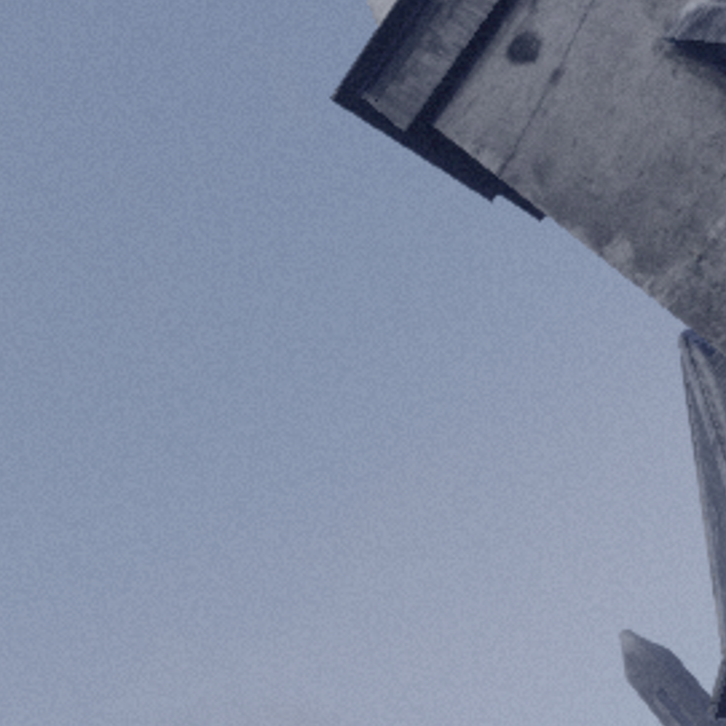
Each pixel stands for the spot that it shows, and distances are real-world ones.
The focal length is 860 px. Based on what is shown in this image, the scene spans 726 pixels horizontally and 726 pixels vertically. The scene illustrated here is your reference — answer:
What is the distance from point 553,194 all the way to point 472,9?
3.41 m

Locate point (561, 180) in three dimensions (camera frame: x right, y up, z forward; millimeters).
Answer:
(2525, 2359, 10593)

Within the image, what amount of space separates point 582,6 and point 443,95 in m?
2.32

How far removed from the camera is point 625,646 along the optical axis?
29.3 m

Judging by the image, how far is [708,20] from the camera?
29.1 ft

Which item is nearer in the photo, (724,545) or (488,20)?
(488,20)

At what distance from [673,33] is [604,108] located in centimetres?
117

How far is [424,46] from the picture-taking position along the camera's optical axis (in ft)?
41.0

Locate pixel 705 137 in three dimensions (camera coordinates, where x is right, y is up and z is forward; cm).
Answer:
(385, 257, 938)

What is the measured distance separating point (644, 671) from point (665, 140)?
22.8 meters

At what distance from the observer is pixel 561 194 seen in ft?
34.6

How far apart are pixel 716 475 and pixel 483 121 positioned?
272 inches

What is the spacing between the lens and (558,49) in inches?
435

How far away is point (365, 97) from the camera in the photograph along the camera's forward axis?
13.1m

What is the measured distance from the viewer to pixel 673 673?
92.4 feet

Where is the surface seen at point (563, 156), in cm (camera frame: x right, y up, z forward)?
(258, 268, 1064)

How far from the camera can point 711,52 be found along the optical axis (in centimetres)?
897

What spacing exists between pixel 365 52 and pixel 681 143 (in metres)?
5.42

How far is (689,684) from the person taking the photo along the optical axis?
93.4ft
